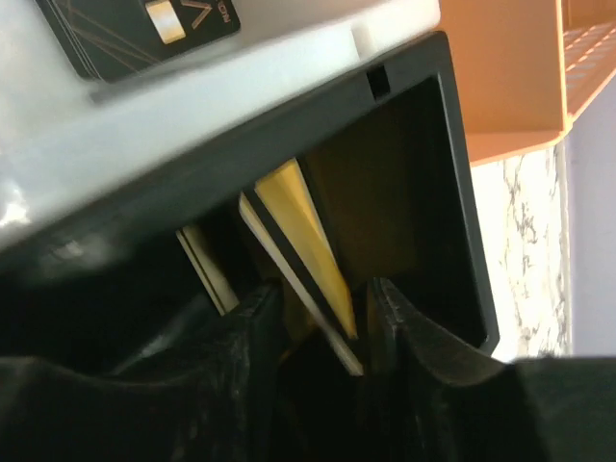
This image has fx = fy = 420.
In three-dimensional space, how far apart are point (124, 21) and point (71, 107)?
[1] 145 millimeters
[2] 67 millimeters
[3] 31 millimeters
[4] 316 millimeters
3
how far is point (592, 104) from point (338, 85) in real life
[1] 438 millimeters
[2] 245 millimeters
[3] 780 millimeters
1
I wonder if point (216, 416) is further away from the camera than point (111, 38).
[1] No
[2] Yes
1
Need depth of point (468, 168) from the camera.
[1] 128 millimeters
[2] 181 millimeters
1
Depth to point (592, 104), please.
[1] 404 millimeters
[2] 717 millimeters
1
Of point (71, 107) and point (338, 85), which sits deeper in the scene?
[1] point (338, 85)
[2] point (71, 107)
2
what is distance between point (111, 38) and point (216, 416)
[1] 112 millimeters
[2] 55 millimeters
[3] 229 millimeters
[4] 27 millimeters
1
